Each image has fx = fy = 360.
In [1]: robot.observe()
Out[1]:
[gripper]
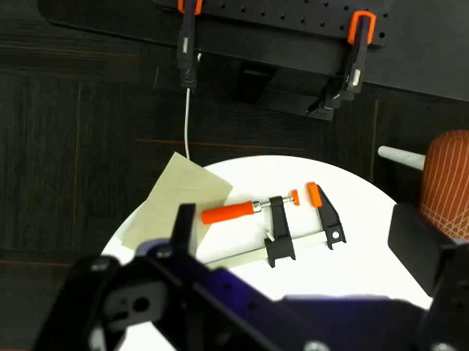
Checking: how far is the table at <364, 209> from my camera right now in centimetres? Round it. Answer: 58 cm
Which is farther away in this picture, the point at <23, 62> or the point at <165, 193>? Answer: The point at <23, 62>
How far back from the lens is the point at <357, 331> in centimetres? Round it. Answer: 9 cm
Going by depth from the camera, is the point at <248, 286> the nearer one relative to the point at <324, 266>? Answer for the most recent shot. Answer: Yep
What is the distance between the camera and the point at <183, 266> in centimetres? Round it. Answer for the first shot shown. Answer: 11 cm
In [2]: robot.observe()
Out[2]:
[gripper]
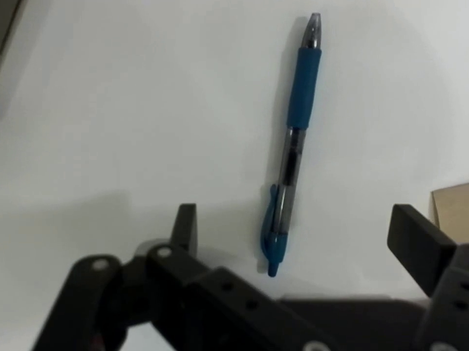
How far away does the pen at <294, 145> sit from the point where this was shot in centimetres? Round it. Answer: 19 cm
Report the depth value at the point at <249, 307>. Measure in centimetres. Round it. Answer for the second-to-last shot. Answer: 8 cm
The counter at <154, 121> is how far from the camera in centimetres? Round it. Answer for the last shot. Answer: 19 cm
